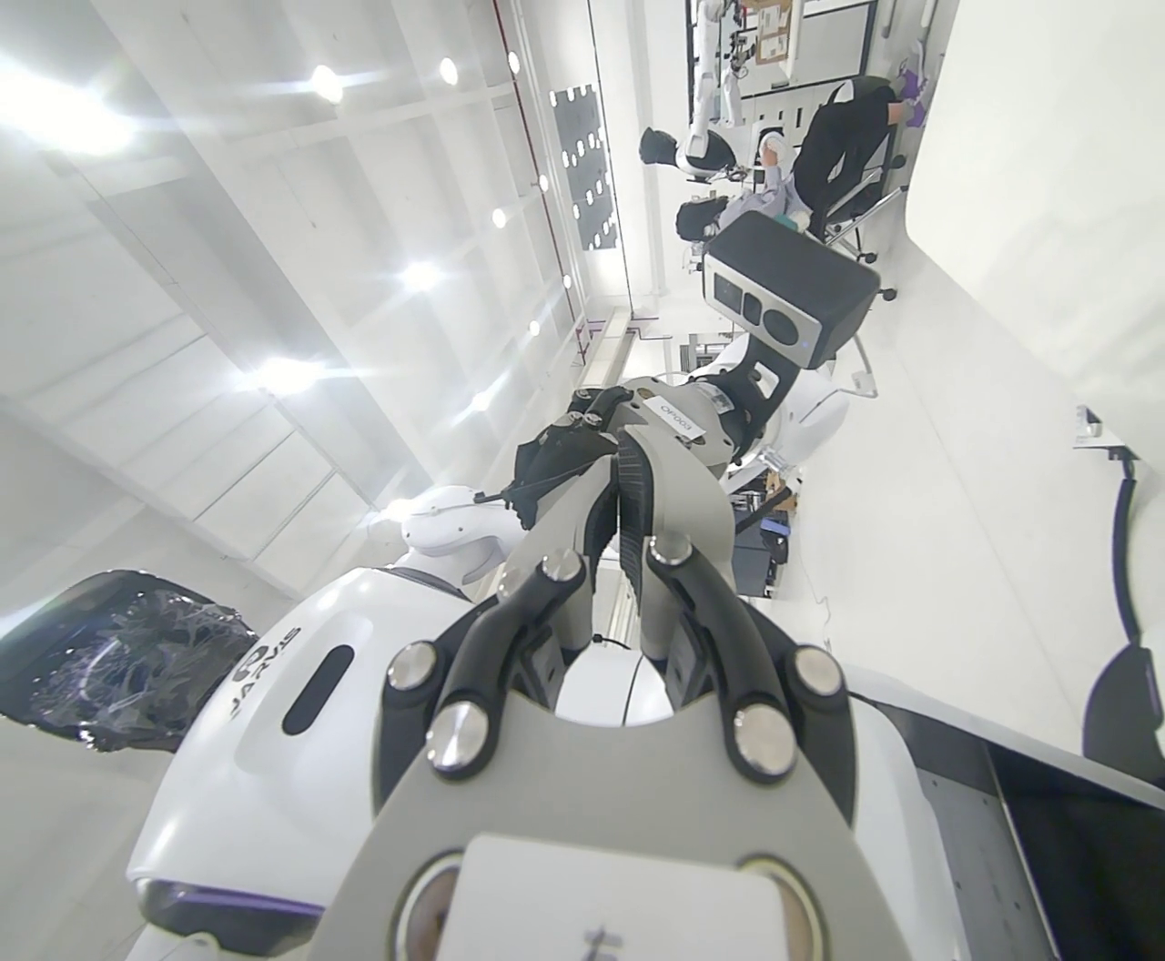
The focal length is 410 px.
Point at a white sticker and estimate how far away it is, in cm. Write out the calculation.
Location: (665, 409)
Opposite edges: (650, 397), (697, 437)
Size in the image = sqrt((697 - 650)^2 + (437 - 397)^2) = 62 px
Real size ≈ 3.5 cm
Depth = focal length * real size / size in the image = 410 * 3.5 / 62 = 23.1 cm
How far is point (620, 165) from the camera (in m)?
5.384
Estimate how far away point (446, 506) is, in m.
0.564
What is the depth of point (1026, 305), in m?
0.264
